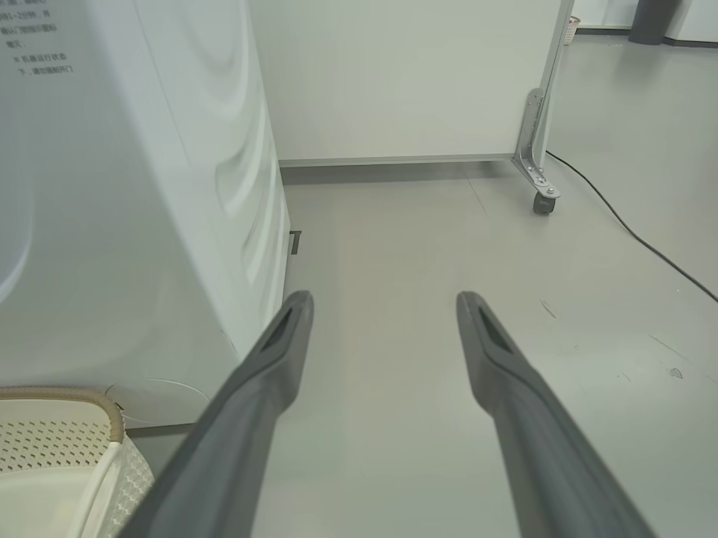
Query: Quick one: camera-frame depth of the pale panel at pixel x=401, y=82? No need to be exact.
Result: 776 millimetres
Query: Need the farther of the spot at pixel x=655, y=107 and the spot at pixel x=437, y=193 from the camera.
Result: the spot at pixel x=655, y=107
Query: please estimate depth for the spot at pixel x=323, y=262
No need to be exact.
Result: 735 millimetres
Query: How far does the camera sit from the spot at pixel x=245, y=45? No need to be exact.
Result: 553 millimetres
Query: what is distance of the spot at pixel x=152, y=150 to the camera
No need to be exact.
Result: 242 millimetres
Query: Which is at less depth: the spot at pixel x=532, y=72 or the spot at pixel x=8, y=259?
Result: the spot at pixel x=8, y=259
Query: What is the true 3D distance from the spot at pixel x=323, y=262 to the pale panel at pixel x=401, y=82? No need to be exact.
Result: 406 millimetres
